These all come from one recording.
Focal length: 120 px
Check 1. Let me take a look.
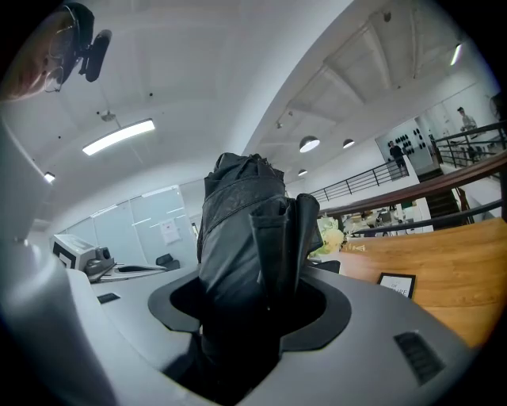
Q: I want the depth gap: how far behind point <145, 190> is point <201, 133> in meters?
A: 0.52 m more distance.
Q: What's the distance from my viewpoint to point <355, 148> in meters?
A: The depth is 3.89 m.
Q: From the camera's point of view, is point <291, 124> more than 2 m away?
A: yes
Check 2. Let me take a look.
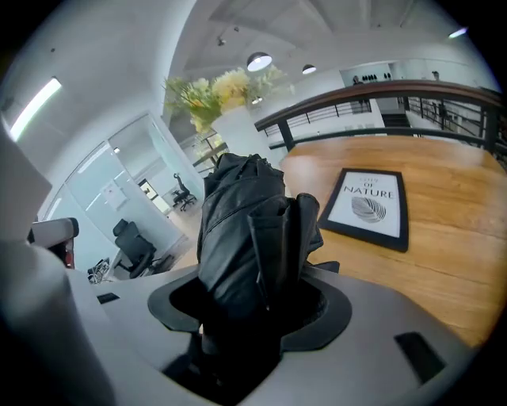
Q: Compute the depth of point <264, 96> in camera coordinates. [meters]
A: It's 4.42 m away.
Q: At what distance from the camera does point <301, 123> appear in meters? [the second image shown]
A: It's 4.69 m away.
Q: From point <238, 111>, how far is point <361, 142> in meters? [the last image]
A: Just about 0.50 m.
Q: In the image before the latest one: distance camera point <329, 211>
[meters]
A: Around 0.95 m.
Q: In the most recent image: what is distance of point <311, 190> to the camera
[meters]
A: Estimated at 0.30 m.
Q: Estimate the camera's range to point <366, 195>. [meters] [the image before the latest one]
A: About 4.04 m from the camera.
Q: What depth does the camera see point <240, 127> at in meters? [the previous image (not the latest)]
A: I'd say 1.55 m.
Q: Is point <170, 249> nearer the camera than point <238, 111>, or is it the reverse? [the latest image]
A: Point <238, 111>, I think.
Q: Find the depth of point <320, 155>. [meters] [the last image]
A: Roughly 0.43 m from the viewpoint.
